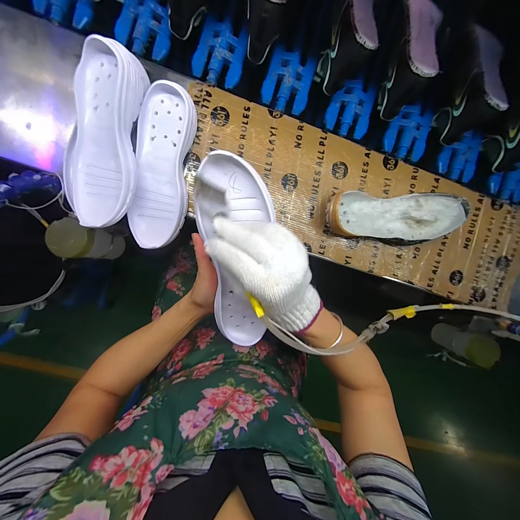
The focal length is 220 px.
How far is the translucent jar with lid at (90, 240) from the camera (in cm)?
45.5
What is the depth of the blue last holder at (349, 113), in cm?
46.6
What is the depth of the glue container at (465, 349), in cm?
61.0
